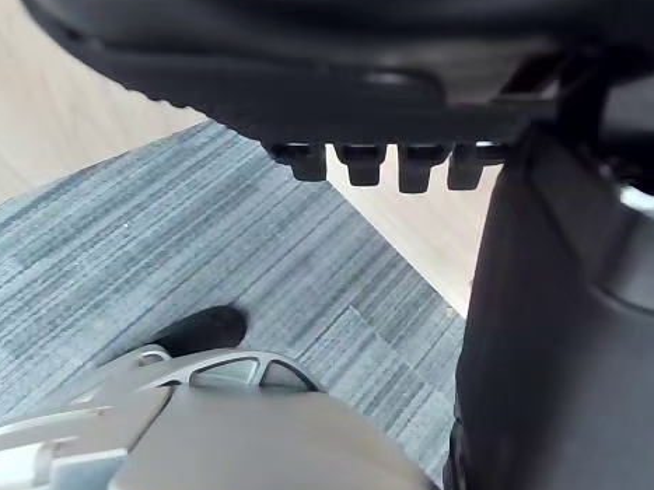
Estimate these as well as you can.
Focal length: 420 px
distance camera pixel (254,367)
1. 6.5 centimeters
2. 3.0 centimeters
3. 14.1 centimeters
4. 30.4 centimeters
3.
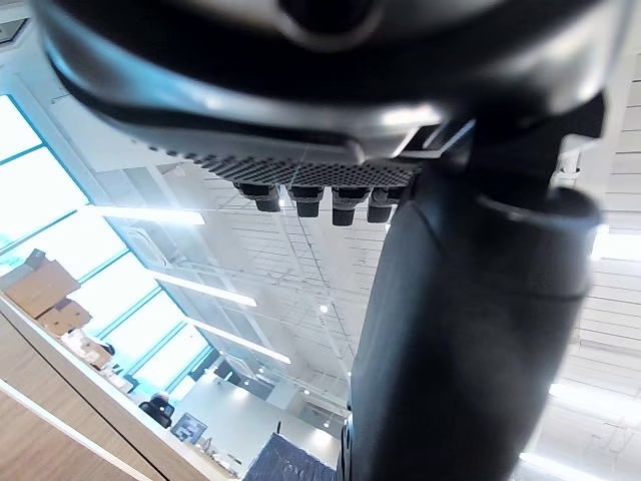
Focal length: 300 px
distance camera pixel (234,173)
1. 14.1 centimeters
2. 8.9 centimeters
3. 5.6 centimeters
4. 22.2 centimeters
2.
